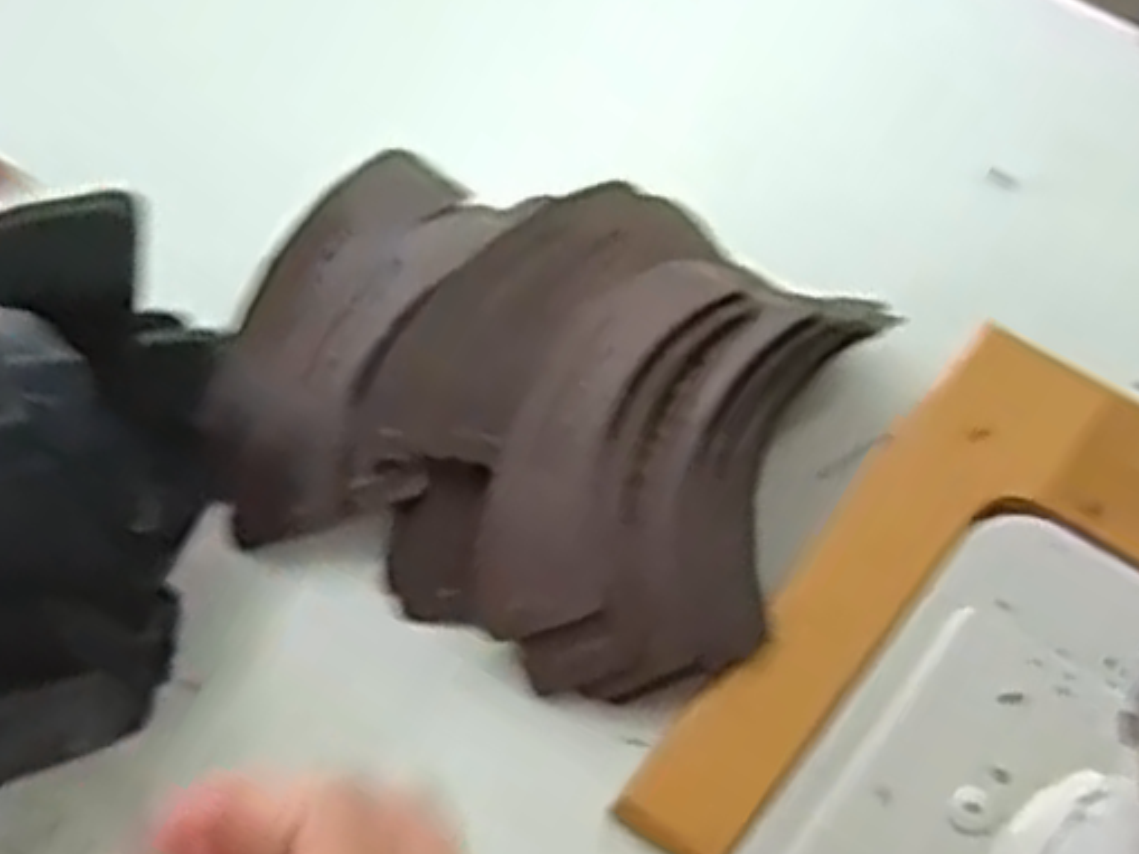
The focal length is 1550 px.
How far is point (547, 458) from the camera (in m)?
0.449
